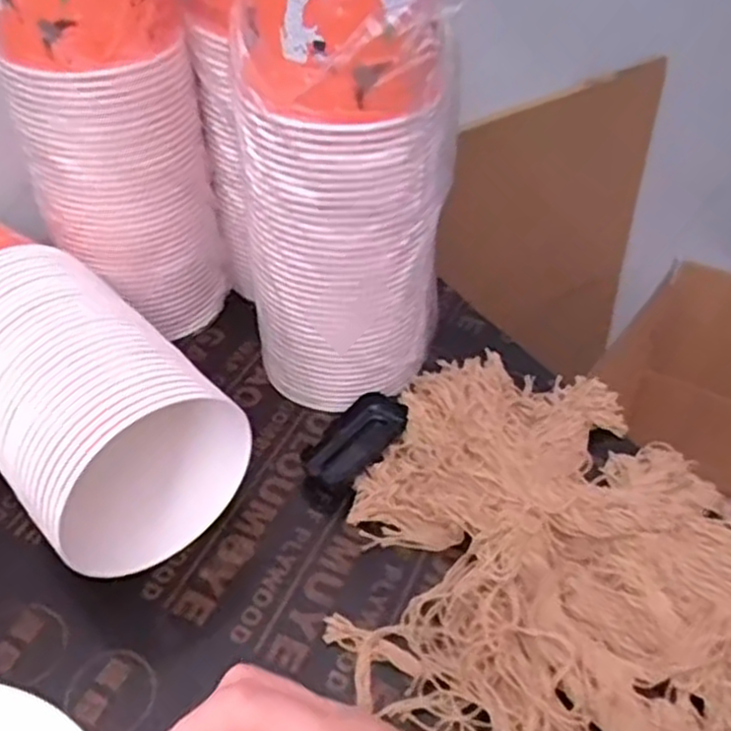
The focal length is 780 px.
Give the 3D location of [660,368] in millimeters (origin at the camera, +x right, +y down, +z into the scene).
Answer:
(474, 4, 1254)

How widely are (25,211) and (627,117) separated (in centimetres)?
97.2

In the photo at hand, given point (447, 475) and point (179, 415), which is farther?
point (447, 475)

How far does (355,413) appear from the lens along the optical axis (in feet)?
2.434

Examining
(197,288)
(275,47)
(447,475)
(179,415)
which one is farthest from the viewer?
(197,288)

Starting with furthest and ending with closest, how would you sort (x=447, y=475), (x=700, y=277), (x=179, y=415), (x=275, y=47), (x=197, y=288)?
(x=700, y=277) > (x=197, y=288) > (x=447, y=475) > (x=179, y=415) > (x=275, y=47)

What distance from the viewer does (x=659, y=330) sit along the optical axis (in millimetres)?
1205

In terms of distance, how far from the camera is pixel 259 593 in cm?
61.6

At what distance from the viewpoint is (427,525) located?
0.649 m

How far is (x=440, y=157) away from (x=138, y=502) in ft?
1.171

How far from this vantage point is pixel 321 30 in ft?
1.687

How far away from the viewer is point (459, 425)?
0.676 metres

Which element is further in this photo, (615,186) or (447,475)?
(615,186)

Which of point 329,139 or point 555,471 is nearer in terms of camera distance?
point 329,139

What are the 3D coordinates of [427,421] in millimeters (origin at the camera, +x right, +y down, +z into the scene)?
(55, 49, 700)

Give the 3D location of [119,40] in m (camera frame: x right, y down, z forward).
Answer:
(-0.200, -0.264, 0.617)

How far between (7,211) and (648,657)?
71.2 centimetres

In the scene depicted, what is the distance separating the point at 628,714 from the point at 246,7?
0.563 metres

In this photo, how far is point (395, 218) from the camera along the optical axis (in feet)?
2.008

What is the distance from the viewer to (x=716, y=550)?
610mm

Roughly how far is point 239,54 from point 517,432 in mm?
373

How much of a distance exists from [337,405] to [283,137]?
0.906ft

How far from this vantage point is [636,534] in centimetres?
59.9
